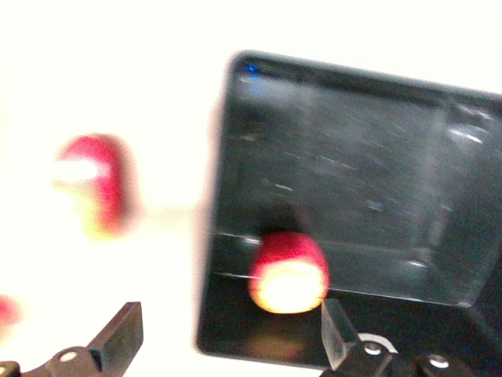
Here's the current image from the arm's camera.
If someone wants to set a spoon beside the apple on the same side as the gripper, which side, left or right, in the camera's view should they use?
left
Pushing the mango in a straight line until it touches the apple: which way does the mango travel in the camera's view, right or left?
right
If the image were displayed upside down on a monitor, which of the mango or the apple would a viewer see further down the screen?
the mango
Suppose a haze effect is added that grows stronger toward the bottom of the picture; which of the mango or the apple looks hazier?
the apple
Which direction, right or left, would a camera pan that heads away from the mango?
right
